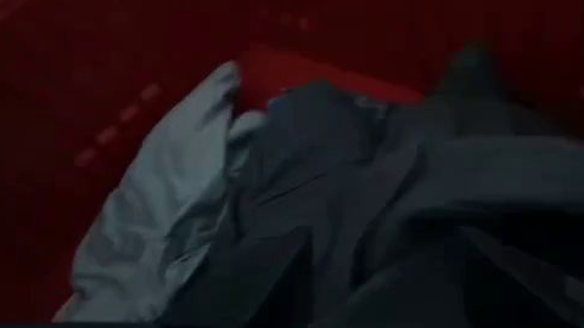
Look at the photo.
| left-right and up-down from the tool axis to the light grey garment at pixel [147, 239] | left: 177 mm, then down: 111 mm |
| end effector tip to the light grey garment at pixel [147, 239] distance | 283 mm |
